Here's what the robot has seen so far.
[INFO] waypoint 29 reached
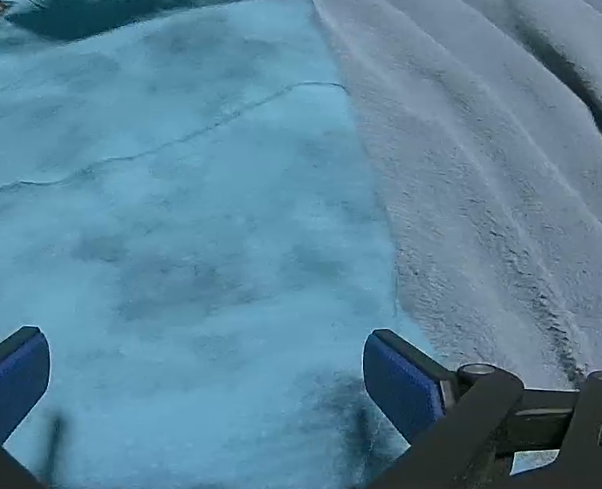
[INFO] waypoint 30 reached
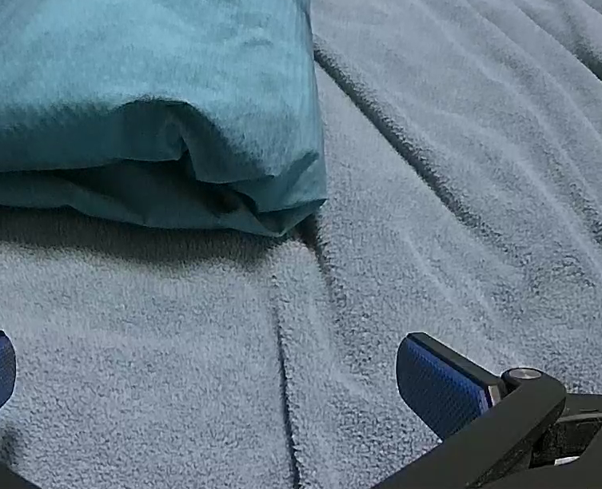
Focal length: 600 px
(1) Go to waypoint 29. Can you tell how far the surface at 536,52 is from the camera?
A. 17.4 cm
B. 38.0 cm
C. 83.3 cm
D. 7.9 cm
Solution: B
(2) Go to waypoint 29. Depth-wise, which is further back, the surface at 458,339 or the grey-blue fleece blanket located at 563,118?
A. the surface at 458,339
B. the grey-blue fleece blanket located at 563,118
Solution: B
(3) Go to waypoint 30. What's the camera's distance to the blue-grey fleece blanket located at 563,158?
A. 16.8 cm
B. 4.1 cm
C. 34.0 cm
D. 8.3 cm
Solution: C
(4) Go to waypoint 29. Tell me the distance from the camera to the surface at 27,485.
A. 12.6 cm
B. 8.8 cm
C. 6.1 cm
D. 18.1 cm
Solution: C
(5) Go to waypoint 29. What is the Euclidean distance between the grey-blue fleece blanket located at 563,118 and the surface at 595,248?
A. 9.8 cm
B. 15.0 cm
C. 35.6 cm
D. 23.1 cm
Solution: A
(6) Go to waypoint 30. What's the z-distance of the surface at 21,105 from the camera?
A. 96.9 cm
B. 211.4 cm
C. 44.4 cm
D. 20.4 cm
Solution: D
